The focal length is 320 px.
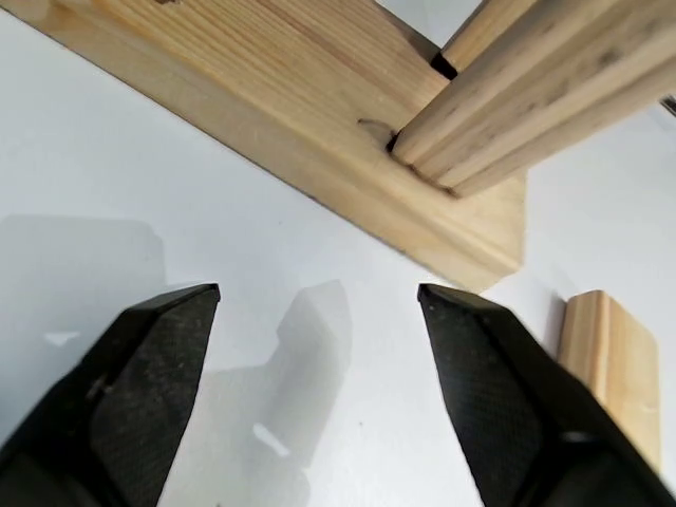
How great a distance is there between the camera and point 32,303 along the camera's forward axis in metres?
0.089

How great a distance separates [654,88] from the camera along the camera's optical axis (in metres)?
0.078

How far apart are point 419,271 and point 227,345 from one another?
0.091 meters

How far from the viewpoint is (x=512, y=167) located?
115mm

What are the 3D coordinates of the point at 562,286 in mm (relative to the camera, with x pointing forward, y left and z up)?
(183, -131, -8)

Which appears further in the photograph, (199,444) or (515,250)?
(515,250)

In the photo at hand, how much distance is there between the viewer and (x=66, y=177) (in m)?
0.107

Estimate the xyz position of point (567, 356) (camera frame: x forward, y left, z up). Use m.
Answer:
(0.158, -0.116, -0.041)

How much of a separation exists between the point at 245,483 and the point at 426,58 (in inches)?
8.27

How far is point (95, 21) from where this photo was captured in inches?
4.49

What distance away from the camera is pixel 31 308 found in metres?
0.089

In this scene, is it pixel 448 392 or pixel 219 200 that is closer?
pixel 448 392

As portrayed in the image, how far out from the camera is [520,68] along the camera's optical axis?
8.8cm

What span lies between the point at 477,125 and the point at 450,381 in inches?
3.24

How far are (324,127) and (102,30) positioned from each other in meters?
0.087

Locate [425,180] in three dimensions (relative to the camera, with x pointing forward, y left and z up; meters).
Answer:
(0.133, -0.039, 0.038)

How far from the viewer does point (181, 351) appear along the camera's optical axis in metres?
0.076

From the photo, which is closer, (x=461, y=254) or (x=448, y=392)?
(x=448, y=392)

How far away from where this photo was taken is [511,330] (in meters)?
0.065

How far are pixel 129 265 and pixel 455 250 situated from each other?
0.124 metres
